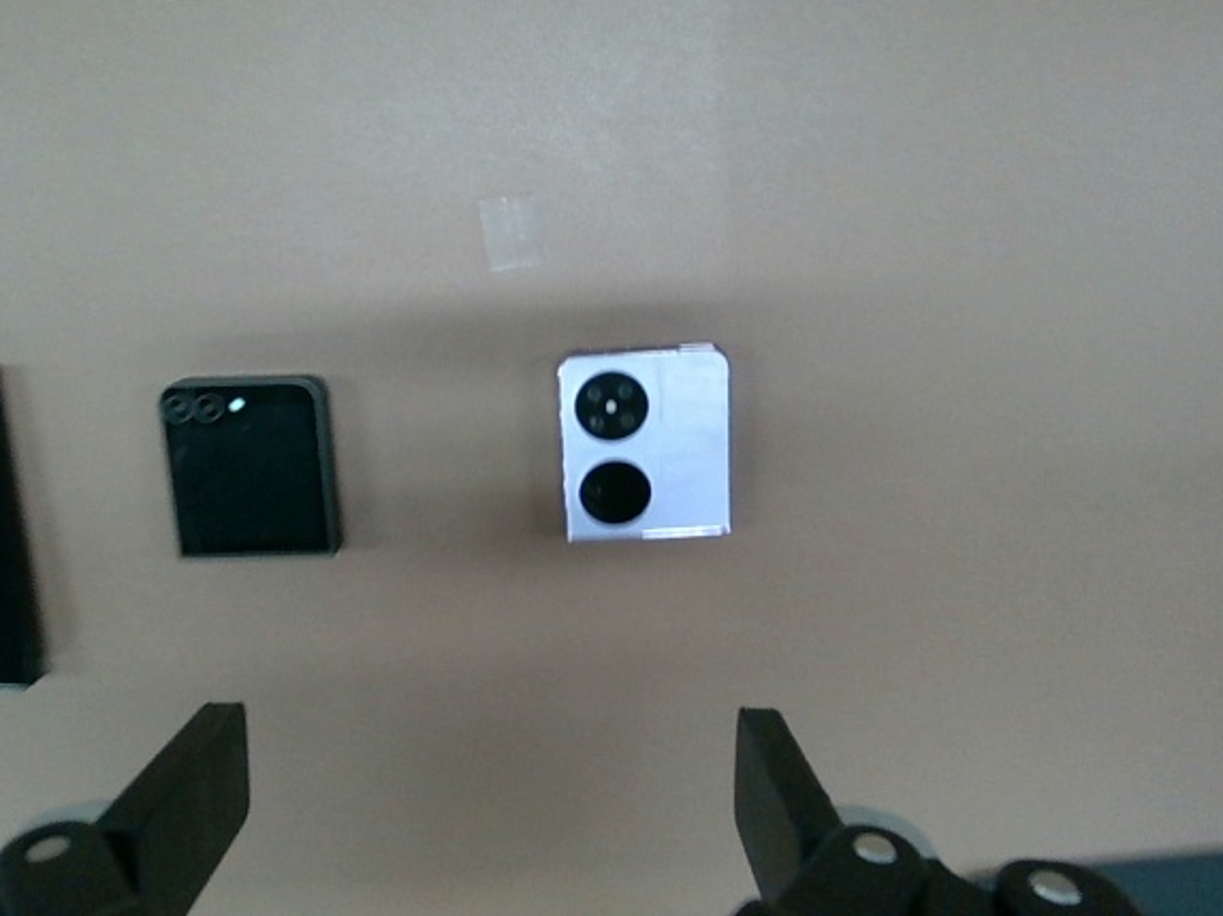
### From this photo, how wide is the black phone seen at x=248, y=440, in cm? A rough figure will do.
7

